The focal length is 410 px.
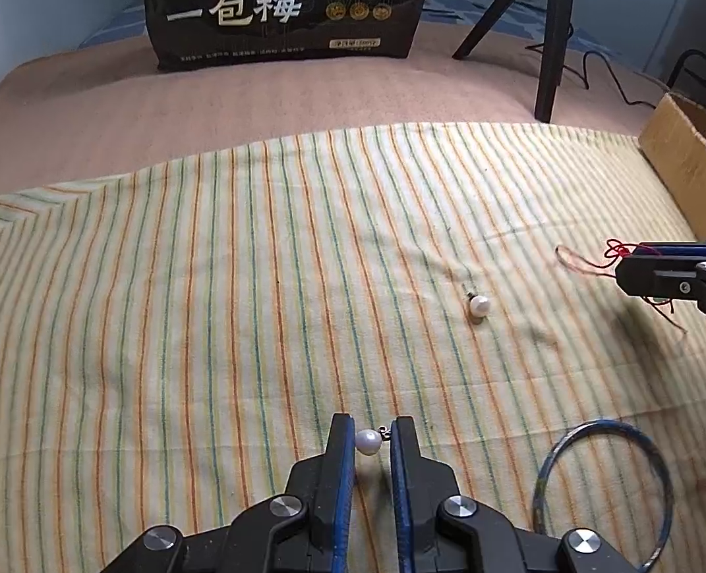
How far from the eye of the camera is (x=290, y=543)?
2.56 inches

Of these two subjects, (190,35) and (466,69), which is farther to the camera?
(466,69)

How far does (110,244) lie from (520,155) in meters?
0.245

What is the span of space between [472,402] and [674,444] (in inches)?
4.09

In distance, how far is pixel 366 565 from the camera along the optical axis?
103 mm

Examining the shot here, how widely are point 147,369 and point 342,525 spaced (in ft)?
0.329

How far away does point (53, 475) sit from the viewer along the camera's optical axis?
0.104 meters

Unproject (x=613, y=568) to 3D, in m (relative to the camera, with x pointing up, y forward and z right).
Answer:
(-0.047, 0.046, 0.045)

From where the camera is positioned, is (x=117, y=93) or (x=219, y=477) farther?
(x=117, y=93)

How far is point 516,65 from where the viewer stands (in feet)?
1.230

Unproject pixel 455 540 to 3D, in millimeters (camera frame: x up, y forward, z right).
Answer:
(-48, 65, 20)

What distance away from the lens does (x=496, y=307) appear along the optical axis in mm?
167

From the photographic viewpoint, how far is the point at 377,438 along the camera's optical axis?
0.123 meters

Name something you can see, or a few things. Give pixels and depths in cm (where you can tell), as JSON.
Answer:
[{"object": "blue bangle", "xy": [605, 489]}, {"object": "striped cloth", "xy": [169, 303], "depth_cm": 15.3}, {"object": "black tripod", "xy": [553, 20], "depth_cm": 25.5}, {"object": "pearl earring", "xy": [368, 441], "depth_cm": 12.1}]

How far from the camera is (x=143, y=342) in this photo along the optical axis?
141 millimetres

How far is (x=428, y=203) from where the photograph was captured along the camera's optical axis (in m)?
0.202

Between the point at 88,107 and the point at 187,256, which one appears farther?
the point at 88,107

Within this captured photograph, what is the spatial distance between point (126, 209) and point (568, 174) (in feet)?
0.876
